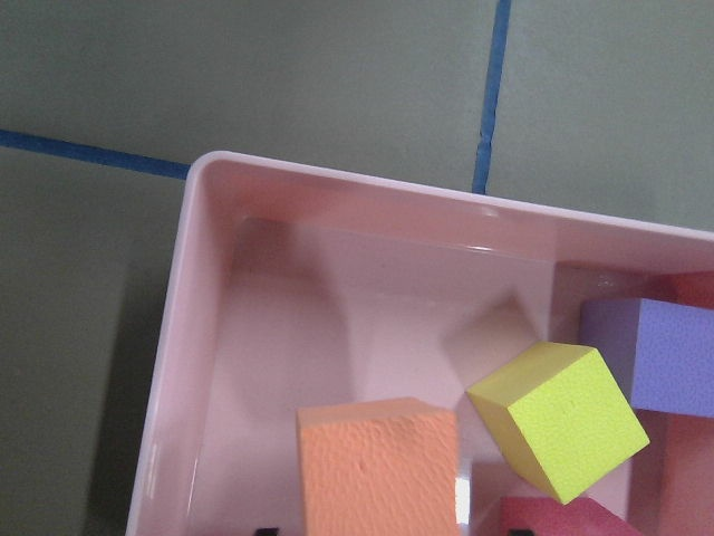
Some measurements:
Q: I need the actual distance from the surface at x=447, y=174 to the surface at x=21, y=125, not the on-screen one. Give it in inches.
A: around 10.6 inches
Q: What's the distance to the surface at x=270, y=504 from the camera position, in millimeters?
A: around 316 millimeters
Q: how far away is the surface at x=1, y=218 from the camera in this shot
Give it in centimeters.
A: around 31.0 centimeters
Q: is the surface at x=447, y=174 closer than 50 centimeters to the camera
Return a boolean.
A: true
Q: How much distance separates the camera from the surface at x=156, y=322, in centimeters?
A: around 31.6 centimeters
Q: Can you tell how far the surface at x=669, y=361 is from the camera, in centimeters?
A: around 28.9 centimeters
